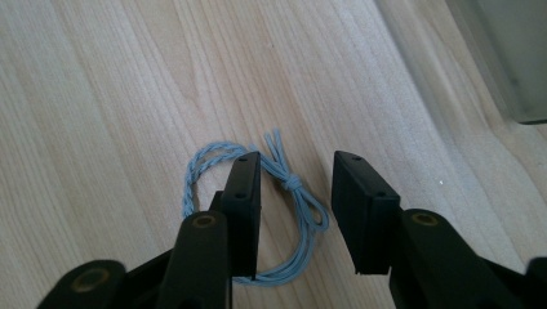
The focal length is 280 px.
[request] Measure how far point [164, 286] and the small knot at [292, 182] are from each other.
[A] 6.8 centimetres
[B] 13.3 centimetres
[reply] A
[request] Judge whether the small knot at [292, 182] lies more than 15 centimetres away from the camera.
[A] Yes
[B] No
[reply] B
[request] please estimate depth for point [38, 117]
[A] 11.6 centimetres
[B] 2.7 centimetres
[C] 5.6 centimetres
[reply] A
